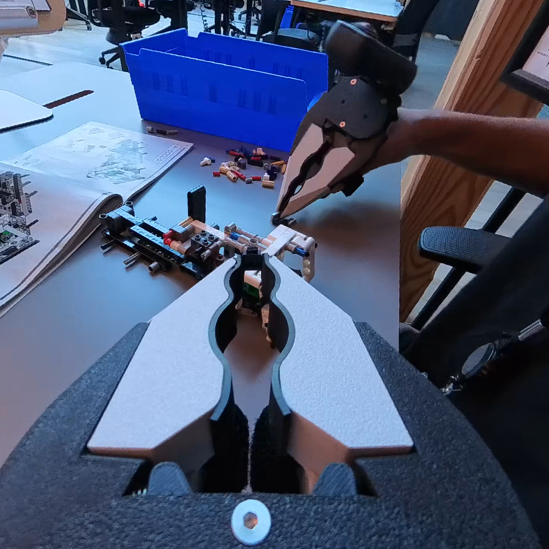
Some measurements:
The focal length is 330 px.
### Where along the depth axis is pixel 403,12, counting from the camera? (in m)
~2.662 meters

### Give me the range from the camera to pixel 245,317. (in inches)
~10.8 inches

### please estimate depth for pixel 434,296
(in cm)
~82.5 centimeters

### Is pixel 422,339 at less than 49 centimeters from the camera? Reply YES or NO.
YES

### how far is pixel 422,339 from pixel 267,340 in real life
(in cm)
~19.8 centimeters

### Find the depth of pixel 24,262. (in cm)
~27.6 centimeters

